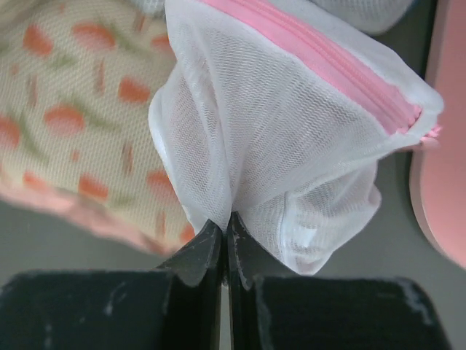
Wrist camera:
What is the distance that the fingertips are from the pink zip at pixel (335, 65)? Approximately 0.094 meters.
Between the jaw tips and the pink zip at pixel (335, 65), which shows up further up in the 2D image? The pink zip at pixel (335, 65).
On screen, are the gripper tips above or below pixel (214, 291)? Above.
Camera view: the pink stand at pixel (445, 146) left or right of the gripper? Right.
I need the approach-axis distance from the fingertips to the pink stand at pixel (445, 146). Approximately 0.091 meters.
